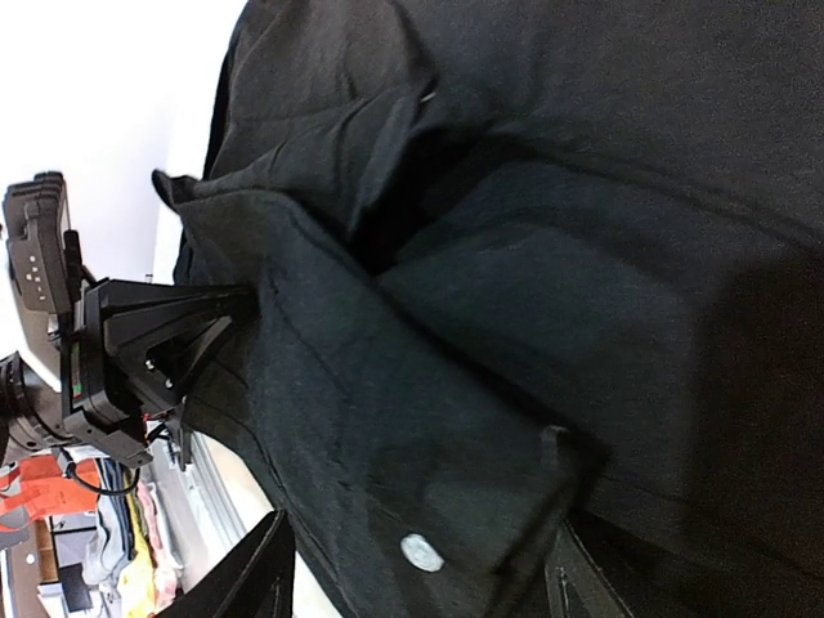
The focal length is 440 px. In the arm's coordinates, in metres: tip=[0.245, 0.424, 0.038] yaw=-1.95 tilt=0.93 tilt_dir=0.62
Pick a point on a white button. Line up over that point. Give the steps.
White button: at (416, 547)
Going straight down, the gripper lands at: (454, 518)
Gap right in the picture: about -0.015 m
Gap up in the picture: about -0.014 m
Picture right, in the arm's axes = (cos(yaw), sin(yaw)) = (cos(-1.95), sin(-1.95)) = (-0.370, -0.929)
Picture up, in the arm's axes = (-sin(yaw), cos(yaw)) = (0.929, -0.370)
Move = gap right * picture right + gap up * picture up = -0.015 * (-0.370, -0.929) + (-0.014) * (0.929, -0.370) = (-0.007, 0.019) m
Goal = tip + move = (0.245, 0.424) + (-0.007, 0.019) = (0.238, 0.443) m
Distance to move = sqrt((-0.007)^2 + 0.019^2) = 0.02025 m
Lined up to begin with (within 0.02 m)? 0.02025 >= 0.02, so no
